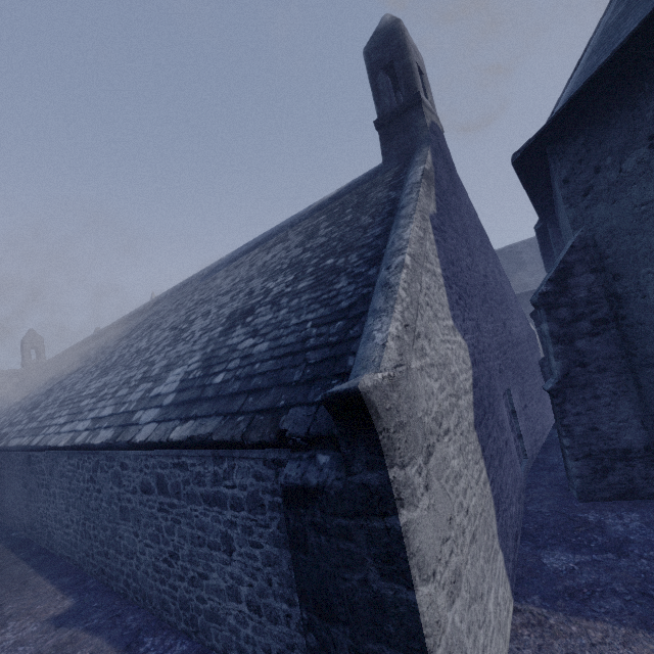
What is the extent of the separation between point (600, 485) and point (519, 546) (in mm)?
2262

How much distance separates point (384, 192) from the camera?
24.2ft

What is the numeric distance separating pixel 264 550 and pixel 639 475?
22.5 feet

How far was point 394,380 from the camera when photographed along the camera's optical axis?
272 cm

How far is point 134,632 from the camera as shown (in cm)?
511

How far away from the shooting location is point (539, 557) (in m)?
5.02

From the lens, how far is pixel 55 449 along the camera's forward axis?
7.90 meters

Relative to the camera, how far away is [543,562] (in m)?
4.89

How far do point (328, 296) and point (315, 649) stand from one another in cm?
399

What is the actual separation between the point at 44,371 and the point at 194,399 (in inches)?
1099

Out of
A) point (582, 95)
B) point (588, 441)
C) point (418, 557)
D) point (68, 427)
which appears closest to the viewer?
point (418, 557)

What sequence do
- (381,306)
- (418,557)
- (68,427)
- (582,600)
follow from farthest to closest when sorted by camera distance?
(68,427)
(582,600)
(381,306)
(418,557)

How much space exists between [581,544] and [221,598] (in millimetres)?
5452

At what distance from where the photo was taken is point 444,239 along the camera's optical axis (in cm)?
592

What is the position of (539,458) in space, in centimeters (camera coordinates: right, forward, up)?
(569, 877, -352)

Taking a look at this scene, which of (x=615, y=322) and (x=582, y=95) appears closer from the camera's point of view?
(x=582, y=95)

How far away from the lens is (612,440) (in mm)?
6176

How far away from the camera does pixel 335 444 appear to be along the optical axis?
292 centimetres

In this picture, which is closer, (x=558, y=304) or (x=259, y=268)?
(x=558, y=304)

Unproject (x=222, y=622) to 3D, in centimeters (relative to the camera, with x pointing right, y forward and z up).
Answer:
(-137, 428, -387)

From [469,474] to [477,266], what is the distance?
6.39m

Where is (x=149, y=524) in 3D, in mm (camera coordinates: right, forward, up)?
(-2948, 5438, -3288)
